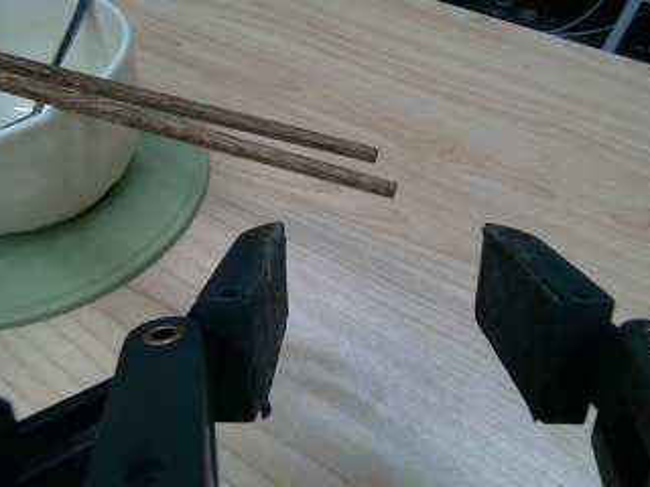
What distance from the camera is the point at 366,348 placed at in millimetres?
171

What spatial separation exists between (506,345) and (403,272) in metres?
0.10

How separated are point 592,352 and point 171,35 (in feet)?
1.10

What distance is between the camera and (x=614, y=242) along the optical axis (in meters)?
0.20

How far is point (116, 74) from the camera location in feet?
0.54

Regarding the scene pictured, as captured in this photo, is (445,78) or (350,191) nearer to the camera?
(350,191)

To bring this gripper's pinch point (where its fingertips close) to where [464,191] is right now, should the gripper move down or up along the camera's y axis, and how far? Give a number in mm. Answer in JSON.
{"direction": "up", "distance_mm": 33}

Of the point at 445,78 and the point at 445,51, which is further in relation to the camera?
the point at 445,51

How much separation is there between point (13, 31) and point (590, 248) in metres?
0.29

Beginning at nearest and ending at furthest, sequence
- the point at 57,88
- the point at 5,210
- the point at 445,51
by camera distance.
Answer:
the point at 57,88 < the point at 5,210 < the point at 445,51

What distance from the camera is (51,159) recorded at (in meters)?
0.16

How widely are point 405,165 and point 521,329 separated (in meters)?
0.16

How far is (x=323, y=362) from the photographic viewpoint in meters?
0.17

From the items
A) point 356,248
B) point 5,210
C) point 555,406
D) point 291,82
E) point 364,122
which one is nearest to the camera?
point 555,406

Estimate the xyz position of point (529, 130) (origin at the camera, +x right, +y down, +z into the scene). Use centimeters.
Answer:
(12.2, -6.7, 25.6)

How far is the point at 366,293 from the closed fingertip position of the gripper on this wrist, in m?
0.08

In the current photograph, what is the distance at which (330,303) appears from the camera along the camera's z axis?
18.3 cm

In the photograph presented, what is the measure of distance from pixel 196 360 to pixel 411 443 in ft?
0.36

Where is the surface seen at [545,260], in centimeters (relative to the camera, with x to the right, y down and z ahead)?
(4.2, 0.3, 8.2)

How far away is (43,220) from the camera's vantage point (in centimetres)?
18.1

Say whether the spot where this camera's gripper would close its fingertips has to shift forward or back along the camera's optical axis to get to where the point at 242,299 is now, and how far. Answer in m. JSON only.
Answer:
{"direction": "back", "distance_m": 0.039}

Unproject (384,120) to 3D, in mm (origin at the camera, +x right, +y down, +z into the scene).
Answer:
(36, -73, 260)

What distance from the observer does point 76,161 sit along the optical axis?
0.16 m

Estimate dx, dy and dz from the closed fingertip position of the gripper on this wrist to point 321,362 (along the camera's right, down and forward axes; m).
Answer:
(-0.015, 0.038, 0.055)

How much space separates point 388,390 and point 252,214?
0.10m

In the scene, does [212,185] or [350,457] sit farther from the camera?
[212,185]

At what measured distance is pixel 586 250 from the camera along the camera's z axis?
20.1 centimetres
